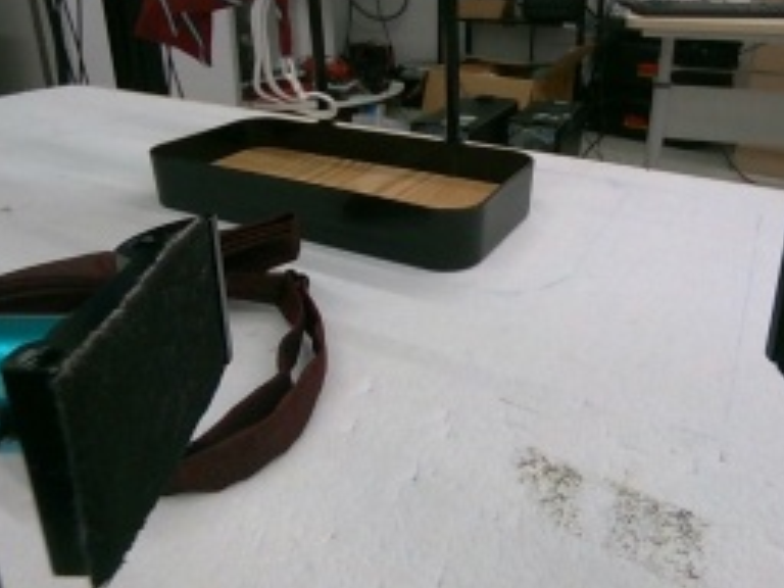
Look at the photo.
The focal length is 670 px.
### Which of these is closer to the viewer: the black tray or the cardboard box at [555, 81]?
the black tray

